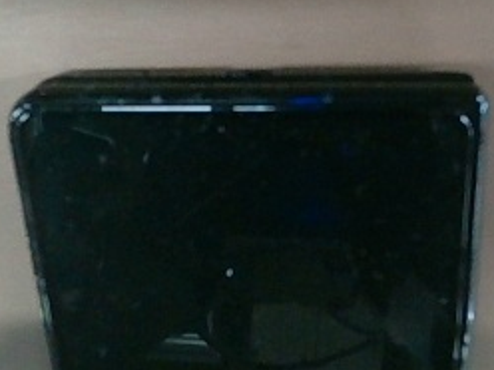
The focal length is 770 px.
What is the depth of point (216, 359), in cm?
13.1
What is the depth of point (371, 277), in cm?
12.5
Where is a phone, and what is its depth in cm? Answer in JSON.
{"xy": [251, 239], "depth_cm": 12.3}
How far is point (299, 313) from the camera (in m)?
0.127
